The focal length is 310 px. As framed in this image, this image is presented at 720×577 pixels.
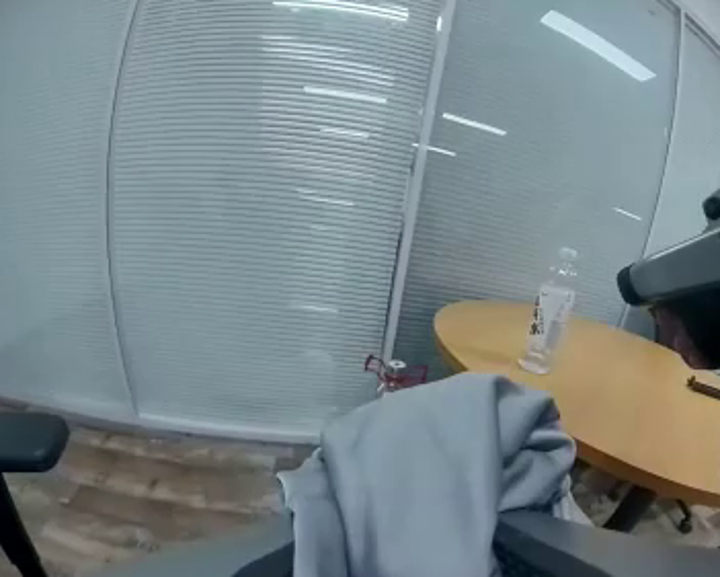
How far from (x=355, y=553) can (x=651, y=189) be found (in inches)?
64.34

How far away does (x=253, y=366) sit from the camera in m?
1.201

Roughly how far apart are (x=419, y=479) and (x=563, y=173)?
1.281m

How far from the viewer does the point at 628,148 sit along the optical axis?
37.87 inches

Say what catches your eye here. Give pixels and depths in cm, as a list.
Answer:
- grey garment [415,506]: 8.2 cm

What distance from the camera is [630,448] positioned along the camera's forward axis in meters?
0.275

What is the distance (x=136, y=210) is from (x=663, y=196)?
2126 mm

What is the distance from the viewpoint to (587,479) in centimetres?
104.3

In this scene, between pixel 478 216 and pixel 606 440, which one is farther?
pixel 478 216

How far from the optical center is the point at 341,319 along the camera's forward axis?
1.165 metres

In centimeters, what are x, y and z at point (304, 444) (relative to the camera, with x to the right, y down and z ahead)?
(-26.4, 68.4, 127.0)

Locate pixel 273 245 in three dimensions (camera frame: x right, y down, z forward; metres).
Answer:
(-0.302, -0.154, 1.099)

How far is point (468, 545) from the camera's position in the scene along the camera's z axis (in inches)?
2.76

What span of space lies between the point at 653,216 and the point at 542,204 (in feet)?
1.983

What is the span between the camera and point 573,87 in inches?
36.44

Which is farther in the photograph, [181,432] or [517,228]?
[181,432]

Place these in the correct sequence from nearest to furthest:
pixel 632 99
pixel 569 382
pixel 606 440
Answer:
1. pixel 606 440
2. pixel 569 382
3. pixel 632 99

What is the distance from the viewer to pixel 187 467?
104.5 cm
